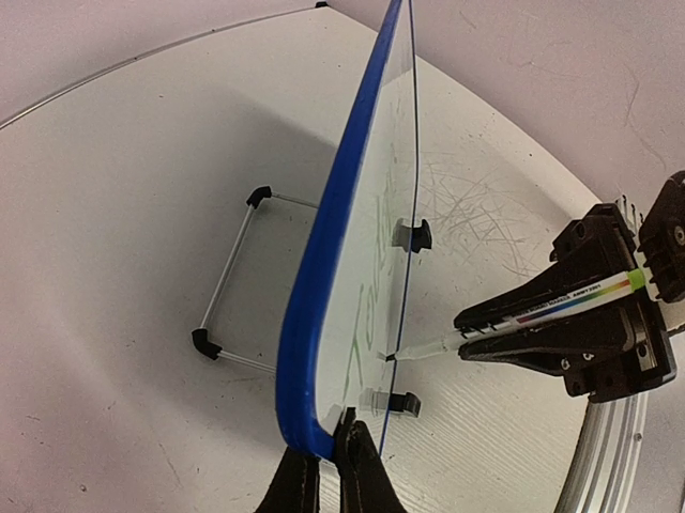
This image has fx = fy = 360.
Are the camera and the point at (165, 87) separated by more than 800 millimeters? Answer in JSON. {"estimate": false}
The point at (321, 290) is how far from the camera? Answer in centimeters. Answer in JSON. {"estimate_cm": 6.1}
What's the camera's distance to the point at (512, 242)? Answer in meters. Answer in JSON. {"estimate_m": 0.409}
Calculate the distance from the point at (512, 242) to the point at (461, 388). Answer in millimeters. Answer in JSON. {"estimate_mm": 207}
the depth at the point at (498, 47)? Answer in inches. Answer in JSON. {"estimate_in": 21.9}
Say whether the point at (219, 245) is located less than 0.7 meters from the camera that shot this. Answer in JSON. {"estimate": true}
